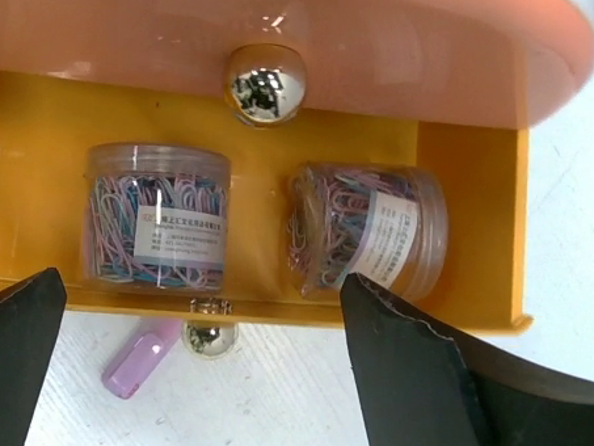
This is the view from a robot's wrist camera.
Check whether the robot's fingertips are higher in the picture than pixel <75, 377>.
Yes.
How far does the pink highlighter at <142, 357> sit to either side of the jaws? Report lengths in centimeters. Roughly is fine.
4 cm to the left.
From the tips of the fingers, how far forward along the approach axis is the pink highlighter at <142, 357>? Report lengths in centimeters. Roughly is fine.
6 cm.
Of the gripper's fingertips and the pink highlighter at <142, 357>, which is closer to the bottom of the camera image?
The pink highlighter at <142, 357>.
